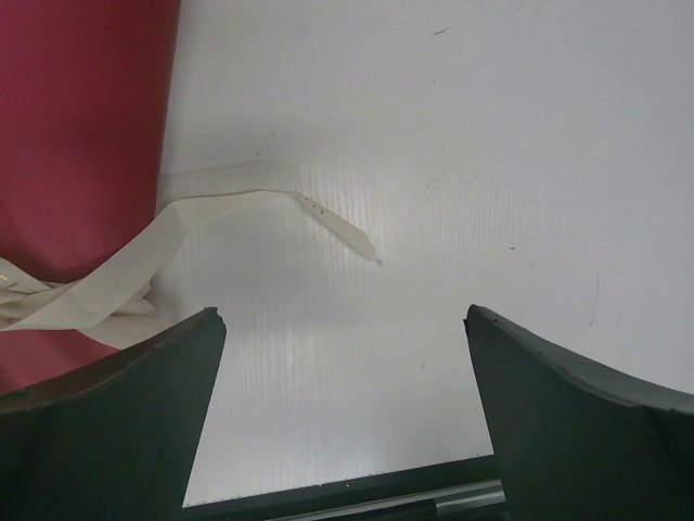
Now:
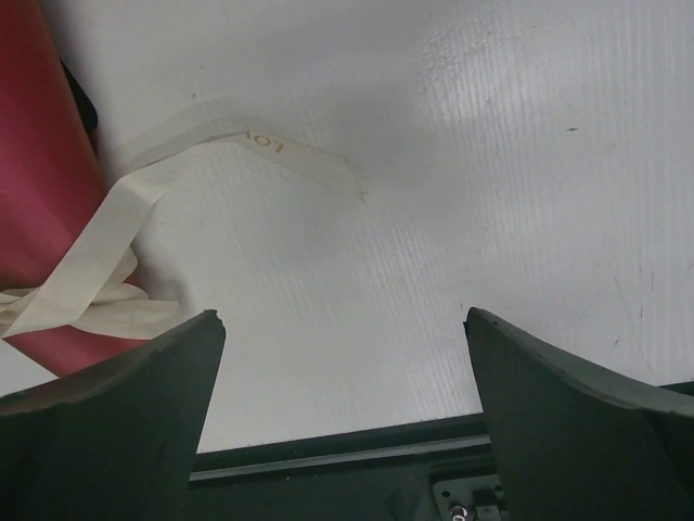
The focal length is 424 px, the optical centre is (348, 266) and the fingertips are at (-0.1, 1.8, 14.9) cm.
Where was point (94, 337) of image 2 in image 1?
[98, 345]
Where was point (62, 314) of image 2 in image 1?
[82, 316]
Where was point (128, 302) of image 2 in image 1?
[140, 317]
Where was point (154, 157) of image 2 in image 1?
[207, 192]
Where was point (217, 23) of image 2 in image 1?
[297, 109]
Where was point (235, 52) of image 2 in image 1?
[305, 133]
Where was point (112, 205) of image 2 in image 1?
[161, 223]
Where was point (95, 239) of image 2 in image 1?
[140, 250]
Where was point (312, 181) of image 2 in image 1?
[338, 244]
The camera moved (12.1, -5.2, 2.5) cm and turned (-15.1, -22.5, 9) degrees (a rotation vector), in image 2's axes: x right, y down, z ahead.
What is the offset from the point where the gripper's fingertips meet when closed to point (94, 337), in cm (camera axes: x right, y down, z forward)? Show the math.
In image 1: (98, 345)
Lens distortion: small
Corrected for the turn = (98, 345) rotated by (15.1, 22.5, -9) degrees = (296, 249)
Parallax in x = 296 - 94 = 202 px
Pixels from centre = 296 - 348 = -52 px
Depth = (focal length * move right - pixels from centre * move ahead) / parallax = (424 * 12.1 - (-52) * 2.5) / 202 = (5130.4 - (-130)) / 202 = 5260.4 / 202 = 26.0 cm
Right of the camera = (x - centre x) * depth / focal length = (94 - 348) * 26.0 / 424 = -15.6 cm
Down from the camera = (y - centre y) * depth / focal length = (337 - 266) * 26.0 / 424 = 4.4 cm
From the fingertips = (right, down, depth) - fingertips = (-15.6, 4.4, 26.0) - (-0.1, 1.8, 14.9) = (-15.5, 2.6, 11.1) cm
Would the fingertips close on that exact spot? no
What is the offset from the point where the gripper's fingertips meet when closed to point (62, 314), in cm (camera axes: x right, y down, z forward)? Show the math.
In image 1: (82, 316)
Lens distortion: small
Corrected for the turn = (82, 316) rotated by (15.1, 22.5, -9) degrees = (278, 227)
Parallax in x = 278 - 62 = 216 px
Pixels from centre = 278 - 348 = -70 px
Depth = (focal length * move right - pixels from centre * move ahead) / parallax = (424 * 12.1 - (-70) * 2.5) / 216 = (5130.4 - (-175)) / 216 = 5305.4 / 216 = 24.6 cm
Right of the camera ~ -16.8 cm
Down from the camera ~ 2.8 cm
From the fingertips = (right, down, depth) - fingertips = (-16.8, 2.8, 24.6) - (-0.1, 1.8, 14.9) = (-16.7, 1.0, 9.7) cm
Would the fingertips close on that exact spot? no
